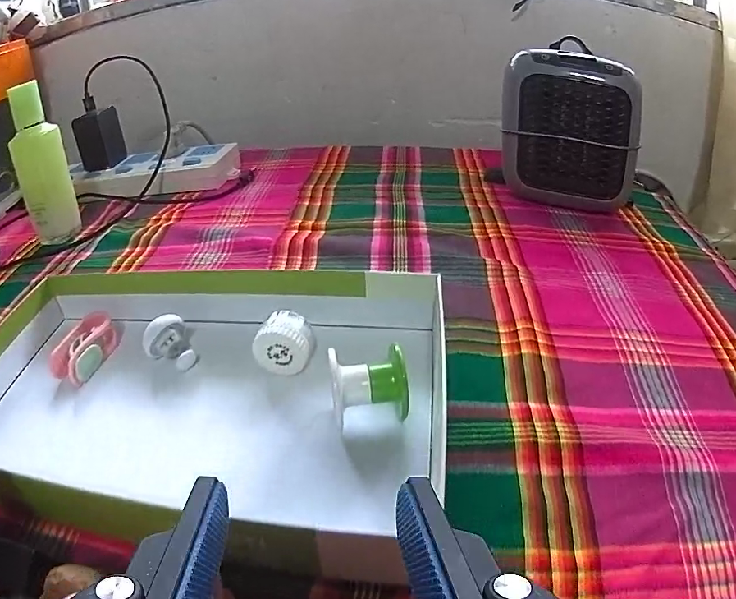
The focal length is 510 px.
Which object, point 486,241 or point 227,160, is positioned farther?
point 227,160

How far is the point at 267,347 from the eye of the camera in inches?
9.29

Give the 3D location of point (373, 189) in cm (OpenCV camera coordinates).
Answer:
(0.6, -9.9, 44.9)

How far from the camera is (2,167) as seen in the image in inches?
21.74

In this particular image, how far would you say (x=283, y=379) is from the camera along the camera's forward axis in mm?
243

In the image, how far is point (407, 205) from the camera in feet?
1.36

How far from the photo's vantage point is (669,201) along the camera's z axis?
45.5 cm

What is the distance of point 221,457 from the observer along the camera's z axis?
204 millimetres

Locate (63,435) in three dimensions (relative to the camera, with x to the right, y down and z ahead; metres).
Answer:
(-0.151, 0.064, 0.211)

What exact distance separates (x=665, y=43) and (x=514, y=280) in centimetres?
49.0

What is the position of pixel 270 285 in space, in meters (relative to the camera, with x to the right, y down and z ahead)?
(-0.052, -0.008, 0.266)

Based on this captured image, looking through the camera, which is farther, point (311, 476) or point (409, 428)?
point (409, 428)

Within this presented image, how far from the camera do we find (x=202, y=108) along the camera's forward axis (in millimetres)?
623

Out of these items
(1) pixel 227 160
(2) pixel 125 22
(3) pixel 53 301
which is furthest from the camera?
(2) pixel 125 22

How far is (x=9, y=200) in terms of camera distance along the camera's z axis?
0.55 m

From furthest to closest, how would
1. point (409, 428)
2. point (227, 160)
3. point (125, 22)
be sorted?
1. point (125, 22)
2. point (227, 160)
3. point (409, 428)

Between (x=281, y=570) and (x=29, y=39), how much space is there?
758 mm

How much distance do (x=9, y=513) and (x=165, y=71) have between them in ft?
1.98

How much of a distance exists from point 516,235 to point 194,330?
241mm

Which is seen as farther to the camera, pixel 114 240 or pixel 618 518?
pixel 114 240

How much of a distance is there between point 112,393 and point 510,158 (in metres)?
0.35

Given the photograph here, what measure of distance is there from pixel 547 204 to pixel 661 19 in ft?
1.23

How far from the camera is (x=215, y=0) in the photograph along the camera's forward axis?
547 millimetres
